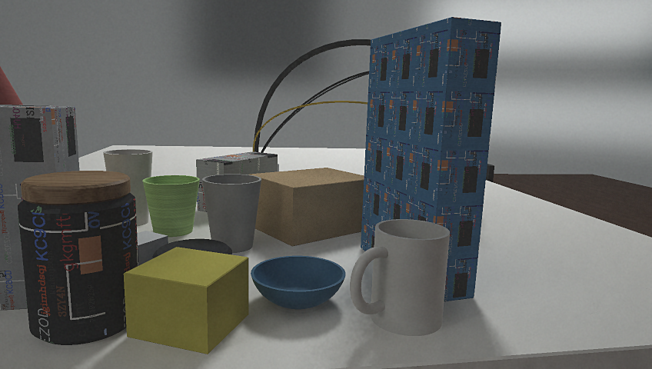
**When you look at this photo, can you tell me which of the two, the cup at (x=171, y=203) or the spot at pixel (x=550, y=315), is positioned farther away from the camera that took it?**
The cup at (x=171, y=203).

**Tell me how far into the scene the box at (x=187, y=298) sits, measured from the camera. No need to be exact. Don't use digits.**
Thirty-six centimetres.

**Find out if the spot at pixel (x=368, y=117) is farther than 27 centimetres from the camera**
Yes.

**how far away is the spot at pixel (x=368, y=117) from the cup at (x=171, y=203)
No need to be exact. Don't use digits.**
Thirty centimetres.

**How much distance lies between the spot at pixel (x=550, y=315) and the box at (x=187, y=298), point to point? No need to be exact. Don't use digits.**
Thirty-five centimetres.

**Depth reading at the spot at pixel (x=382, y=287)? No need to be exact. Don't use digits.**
Forty centimetres.

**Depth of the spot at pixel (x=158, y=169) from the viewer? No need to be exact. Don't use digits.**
One hundred twenty-four centimetres.

